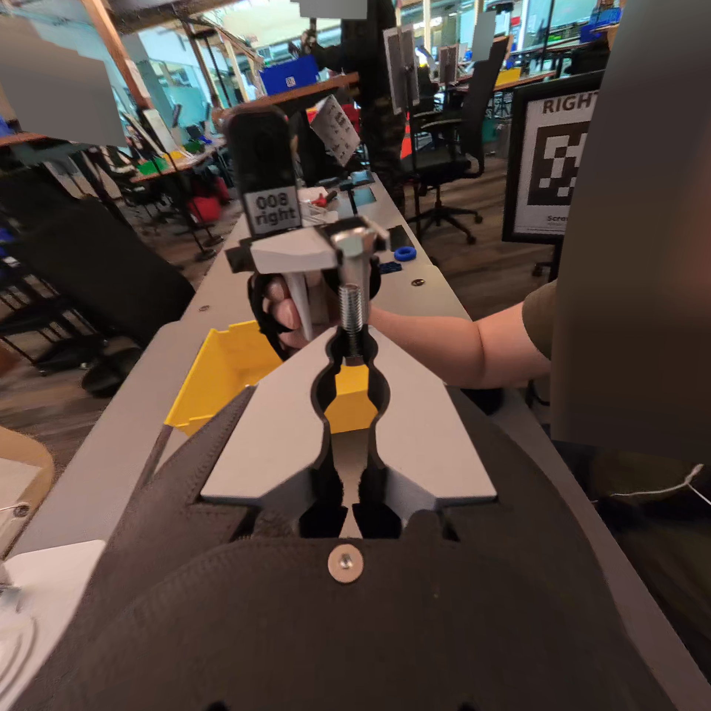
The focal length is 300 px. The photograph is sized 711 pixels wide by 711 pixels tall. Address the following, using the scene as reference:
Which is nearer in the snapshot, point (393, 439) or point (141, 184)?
point (393, 439)

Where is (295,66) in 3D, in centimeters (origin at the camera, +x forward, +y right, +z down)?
(146.2, -29.5, -141.8)

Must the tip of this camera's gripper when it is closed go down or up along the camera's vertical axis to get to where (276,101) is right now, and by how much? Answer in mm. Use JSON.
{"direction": "up", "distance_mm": 1211}

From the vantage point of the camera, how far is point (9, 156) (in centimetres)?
161.0

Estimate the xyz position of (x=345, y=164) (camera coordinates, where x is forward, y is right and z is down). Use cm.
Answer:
(268.6, -8.8, -171.6)

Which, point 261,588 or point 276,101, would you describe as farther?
point 276,101

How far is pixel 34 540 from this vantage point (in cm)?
42.4

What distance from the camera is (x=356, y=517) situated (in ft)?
1.179

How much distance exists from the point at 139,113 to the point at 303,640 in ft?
13.592

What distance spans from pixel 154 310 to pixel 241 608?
45.16 inches

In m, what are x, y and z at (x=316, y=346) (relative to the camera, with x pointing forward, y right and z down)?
(0.115, -0.015, -0.003)

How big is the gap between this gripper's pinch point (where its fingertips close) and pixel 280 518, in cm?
10.5

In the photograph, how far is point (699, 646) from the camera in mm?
278

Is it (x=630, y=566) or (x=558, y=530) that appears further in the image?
(x=630, y=566)

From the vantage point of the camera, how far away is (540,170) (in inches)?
24.75

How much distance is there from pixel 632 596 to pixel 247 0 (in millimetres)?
7401

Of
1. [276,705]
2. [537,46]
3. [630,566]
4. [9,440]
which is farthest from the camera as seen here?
[537,46]

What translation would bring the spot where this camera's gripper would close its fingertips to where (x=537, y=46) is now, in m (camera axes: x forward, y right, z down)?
(4.278, 2.704, -4.581)

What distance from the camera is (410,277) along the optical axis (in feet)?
2.475

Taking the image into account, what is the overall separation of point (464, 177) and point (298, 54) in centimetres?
120.3

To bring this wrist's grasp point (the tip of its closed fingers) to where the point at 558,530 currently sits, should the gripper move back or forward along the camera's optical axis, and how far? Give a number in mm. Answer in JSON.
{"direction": "back", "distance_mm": 95}

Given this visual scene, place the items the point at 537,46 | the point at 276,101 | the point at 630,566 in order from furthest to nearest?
1. the point at 537,46
2. the point at 276,101
3. the point at 630,566

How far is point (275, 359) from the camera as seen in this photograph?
593 mm

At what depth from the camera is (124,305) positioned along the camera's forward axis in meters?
0.879

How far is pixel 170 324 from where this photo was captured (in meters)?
0.815

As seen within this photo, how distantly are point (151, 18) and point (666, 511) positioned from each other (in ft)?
25.052

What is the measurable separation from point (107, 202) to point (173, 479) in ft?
11.426
